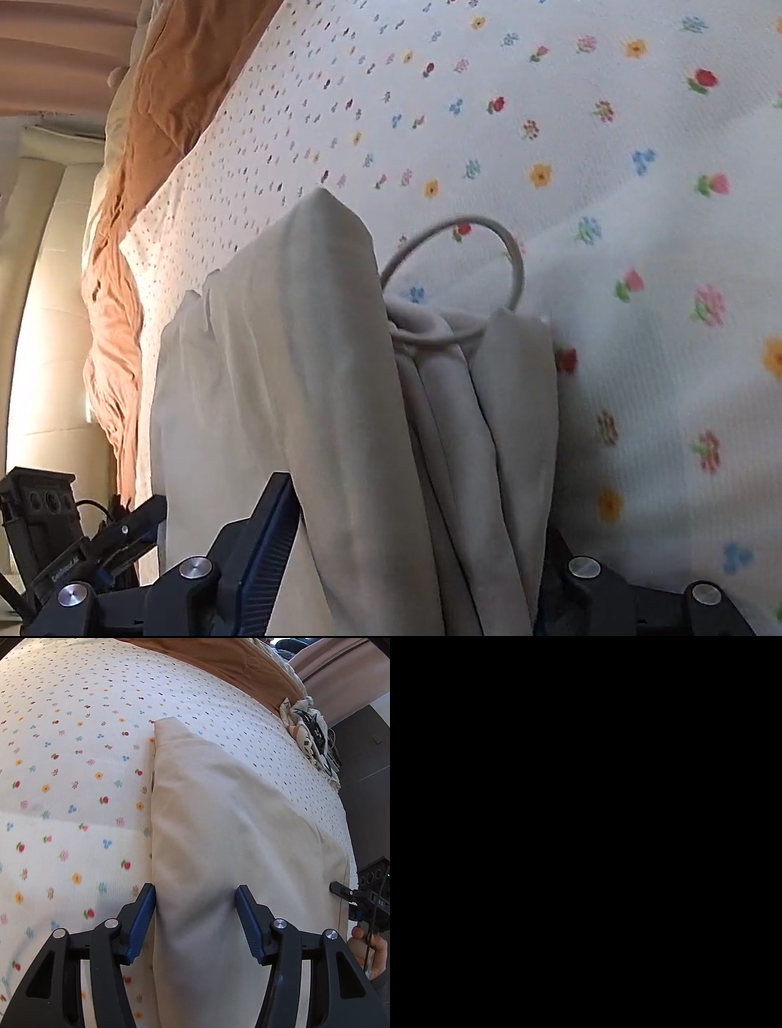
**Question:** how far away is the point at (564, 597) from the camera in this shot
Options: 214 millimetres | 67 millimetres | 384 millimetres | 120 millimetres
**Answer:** 67 millimetres

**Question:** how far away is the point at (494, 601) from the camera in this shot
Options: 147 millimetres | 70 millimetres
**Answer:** 70 millimetres

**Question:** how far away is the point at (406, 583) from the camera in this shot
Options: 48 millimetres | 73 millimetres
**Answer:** 73 millimetres

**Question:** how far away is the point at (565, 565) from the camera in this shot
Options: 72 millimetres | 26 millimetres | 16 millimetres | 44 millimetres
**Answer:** 72 millimetres

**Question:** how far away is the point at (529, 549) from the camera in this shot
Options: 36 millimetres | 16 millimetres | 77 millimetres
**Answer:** 77 millimetres

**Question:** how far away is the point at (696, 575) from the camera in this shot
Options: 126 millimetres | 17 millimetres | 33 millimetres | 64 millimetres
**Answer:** 64 millimetres

